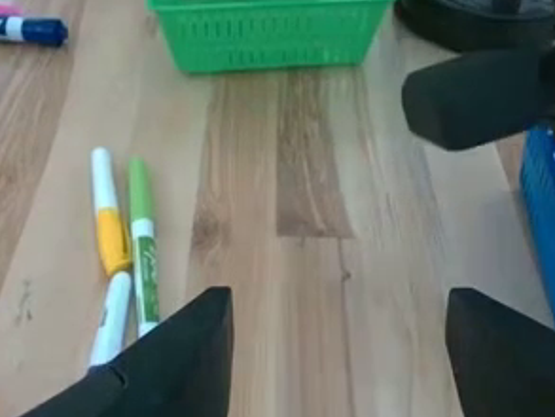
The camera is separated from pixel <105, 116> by 37.6 centimeters.
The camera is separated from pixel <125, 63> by 41.3 centimeters.
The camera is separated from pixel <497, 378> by 8.6 centimeters.
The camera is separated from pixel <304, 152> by 36.0 centimeters.
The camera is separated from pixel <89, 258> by 30.6 centimeters.
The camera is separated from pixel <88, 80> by 39.9 centimeters.
